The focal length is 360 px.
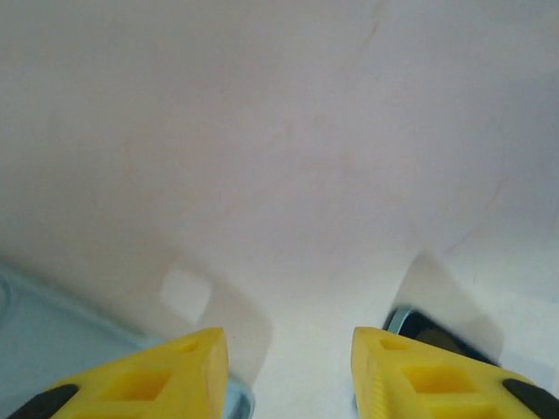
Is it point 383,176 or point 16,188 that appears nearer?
point 16,188

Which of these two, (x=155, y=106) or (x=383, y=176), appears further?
(x=383, y=176)

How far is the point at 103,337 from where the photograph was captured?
0.129 m

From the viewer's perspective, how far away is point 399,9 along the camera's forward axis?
20.5 cm

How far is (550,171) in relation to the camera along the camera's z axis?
0.321 m

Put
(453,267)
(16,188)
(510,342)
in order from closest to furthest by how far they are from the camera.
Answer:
(16,188) → (453,267) → (510,342)

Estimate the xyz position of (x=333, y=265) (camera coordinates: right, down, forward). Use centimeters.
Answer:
(2.9, 3.0, 19.2)

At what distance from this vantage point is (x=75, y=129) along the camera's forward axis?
0.125 m

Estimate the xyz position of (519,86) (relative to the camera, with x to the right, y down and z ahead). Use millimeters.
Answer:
(190, -98, 281)

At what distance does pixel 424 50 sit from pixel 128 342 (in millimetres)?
224

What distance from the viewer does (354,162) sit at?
19.5 centimetres

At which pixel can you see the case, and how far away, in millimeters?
(45, 359), 121 millimeters

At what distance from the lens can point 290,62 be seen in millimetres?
169

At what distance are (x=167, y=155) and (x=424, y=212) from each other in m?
0.165

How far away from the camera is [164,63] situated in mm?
139

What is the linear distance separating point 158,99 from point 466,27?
215 mm

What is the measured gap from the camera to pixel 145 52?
135 millimetres

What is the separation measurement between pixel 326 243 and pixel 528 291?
0.791ft
